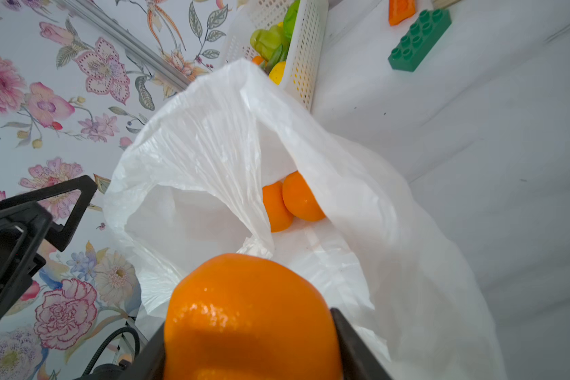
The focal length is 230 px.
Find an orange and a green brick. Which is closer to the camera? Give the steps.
Orange: at (252, 351), depth ≈ 6.7 cm
Green brick: at (426, 30), depth ≈ 27.0 cm
Depths: 6.7 < 27.0
Closer: orange
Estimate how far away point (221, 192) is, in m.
0.151
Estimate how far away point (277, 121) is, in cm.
11.0
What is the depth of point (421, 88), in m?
0.272
